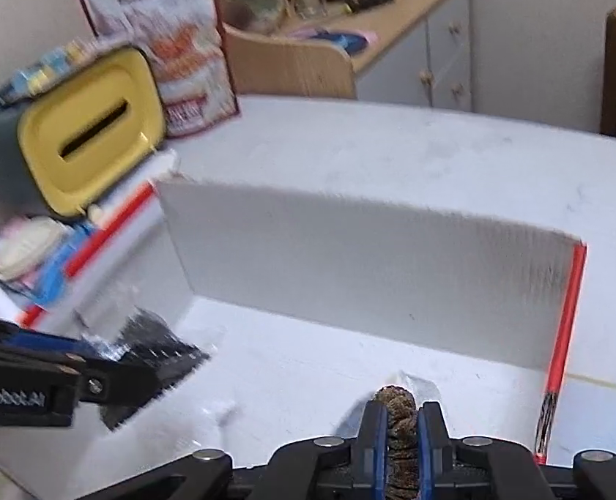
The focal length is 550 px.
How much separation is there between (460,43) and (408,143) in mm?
623

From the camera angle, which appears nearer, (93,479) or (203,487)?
(203,487)

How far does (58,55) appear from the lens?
0.48 metres

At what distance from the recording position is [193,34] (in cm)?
57.7

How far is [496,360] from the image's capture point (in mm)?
321

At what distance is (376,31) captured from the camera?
0.76 m

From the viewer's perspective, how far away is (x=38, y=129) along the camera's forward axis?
47.0 cm

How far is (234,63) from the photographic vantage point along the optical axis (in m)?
0.69

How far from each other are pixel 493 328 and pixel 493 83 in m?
1.00

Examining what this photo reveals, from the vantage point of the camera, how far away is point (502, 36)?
107.4 cm

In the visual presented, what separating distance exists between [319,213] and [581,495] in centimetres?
25.4

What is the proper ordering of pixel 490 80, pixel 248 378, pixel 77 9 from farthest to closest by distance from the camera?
pixel 490 80 > pixel 77 9 > pixel 248 378

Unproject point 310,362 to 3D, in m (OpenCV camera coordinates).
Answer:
(0.001, 0.073, 0.354)

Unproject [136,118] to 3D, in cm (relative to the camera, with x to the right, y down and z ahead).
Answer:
(-19.2, -14.5, 57.6)

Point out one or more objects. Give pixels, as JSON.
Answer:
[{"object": "brown glittery hair tie", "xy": [399, 499]}]

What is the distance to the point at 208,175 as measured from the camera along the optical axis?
571 mm

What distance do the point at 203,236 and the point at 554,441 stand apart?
0.851ft

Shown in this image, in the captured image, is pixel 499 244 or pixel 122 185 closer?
pixel 499 244
